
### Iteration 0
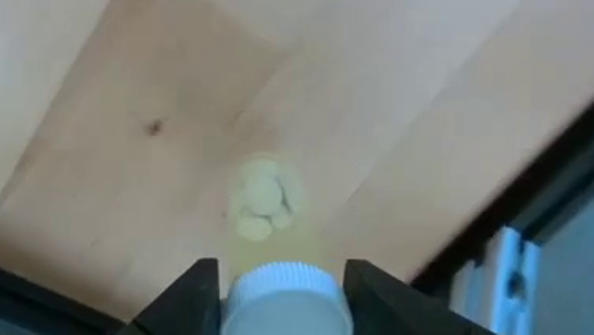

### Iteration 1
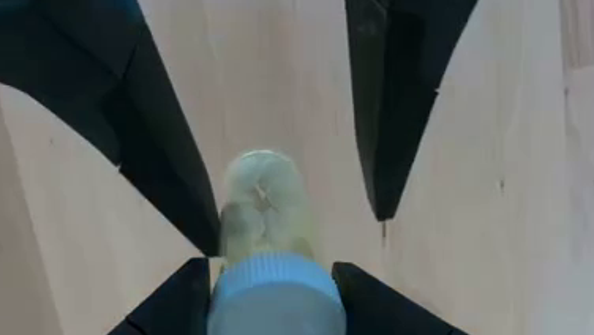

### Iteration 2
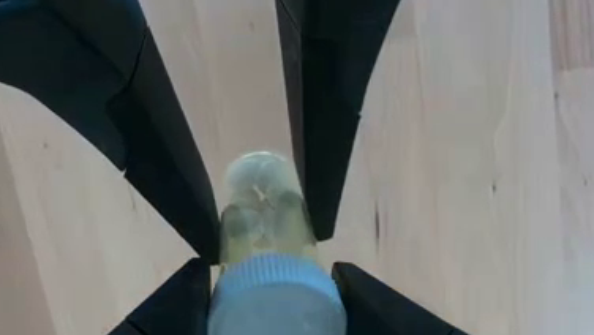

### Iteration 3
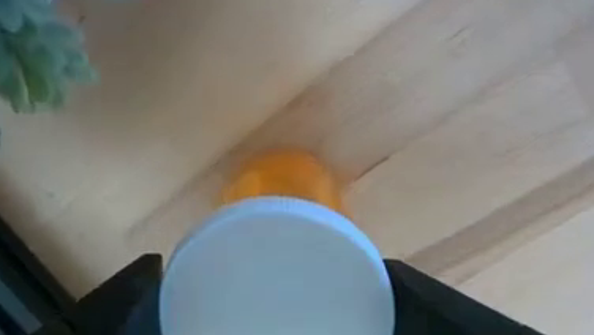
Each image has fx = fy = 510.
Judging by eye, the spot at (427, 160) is 0.155 m from the camera.
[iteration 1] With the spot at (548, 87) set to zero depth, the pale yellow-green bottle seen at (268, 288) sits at -0.291 m.
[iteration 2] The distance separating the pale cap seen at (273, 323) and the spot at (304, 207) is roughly 0.036 m.
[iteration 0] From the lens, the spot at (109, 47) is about 0.134 m away.
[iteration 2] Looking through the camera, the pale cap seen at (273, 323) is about 0.091 m away.
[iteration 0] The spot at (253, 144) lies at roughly 0.157 m from the camera.
